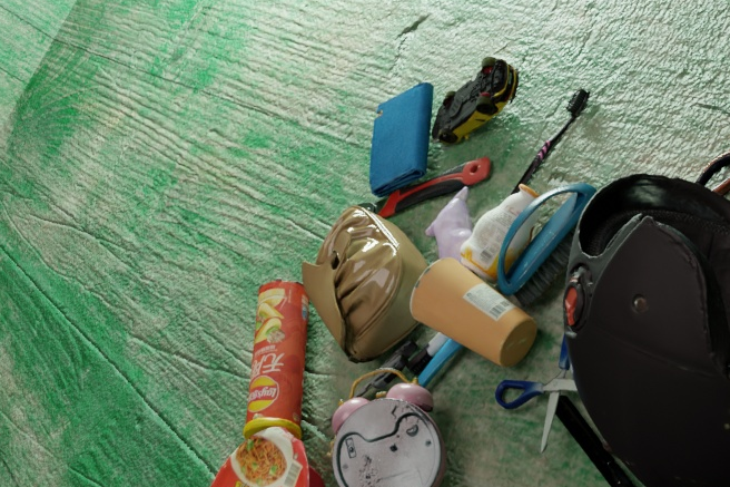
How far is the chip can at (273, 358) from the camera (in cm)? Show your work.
Opposite edges: (283, 280), (274, 424)
Real size across the line of sight ~ 18.4 cm
Apparent size = sqrt((283 - 274)**2 + (424 - 280)**2) = 144 px
Focal length ~ 1020 px
Distance from the camera = focal length * real size / apparent size = 1020 * 18.4 / 144 = 130.3 cm
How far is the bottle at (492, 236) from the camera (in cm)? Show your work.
Opposite edges: (533, 189), (473, 272)
Real size across the line of sight ~ 11.1 cm
Apparent size = sqrt((533 - 473)**2 + (272 - 189)**2) = 102 px
Distance from the camera = focal length * real size / apparent size = 1020 * 11.1 / 102 = 111.0 cm
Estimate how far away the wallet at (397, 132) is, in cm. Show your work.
Opposite edges: (428, 83), (377, 196)
Real size across the line of sight ~ 16.3 cm
Apparent size = sqrt((428 - 377)**2 + (196 - 83)**2) = 124 px
Distance from the camera = focal length * real size / apparent size = 1020 * 16.3 / 124 = 134.1 cm
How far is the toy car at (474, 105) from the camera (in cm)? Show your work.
Opposite edges: (436, 140), (511, 66)
Real size across the line of sight ~ 13.0 cm
Apparent size = sqrt((511 - 436)**2 + (140 - 66)**2) = 105 px
Distance from the camera = focal length * real size / apparent size = 1020 * 13.0 / 105 = 126.3 cm
